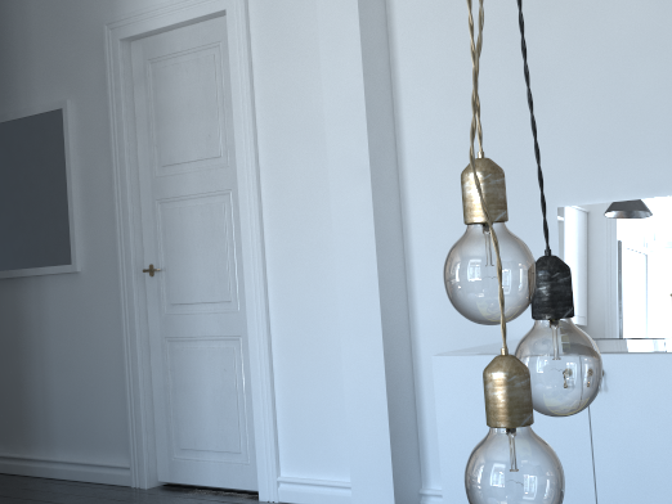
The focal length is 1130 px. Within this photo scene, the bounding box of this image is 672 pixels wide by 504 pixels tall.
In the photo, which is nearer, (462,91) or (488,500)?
(488,500)

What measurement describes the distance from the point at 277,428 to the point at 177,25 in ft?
6.80

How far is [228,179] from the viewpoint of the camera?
5557 mm

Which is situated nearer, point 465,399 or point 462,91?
point 465,399

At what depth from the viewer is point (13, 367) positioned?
261 inches

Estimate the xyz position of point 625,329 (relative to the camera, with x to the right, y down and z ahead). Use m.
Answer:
(1.05, 0.28, 4.16)

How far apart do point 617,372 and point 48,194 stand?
12.4ft

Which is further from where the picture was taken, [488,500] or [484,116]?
[484,116]

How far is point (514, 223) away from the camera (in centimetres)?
449

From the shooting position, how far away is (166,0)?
18.8ft

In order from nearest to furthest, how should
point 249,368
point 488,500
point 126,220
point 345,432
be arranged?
point 488,500 → point 345,432 → point 249,368 → point 126,220

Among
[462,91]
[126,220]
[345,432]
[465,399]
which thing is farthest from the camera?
[126,220]

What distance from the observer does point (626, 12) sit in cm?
416

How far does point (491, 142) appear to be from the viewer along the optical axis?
455cm

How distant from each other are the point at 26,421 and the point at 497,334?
10.6 feet

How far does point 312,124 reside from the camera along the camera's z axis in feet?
16.9

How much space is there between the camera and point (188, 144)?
225 inches

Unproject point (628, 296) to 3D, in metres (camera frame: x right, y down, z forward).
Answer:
(1.07, 0.16, 4.16)

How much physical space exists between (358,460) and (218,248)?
1.40 metres

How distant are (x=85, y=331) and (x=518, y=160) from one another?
2833mm

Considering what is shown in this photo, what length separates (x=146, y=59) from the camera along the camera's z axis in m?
5.91

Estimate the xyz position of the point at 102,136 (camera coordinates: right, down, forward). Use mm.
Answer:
(-1260, -622, 6074)

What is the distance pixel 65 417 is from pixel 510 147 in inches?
125
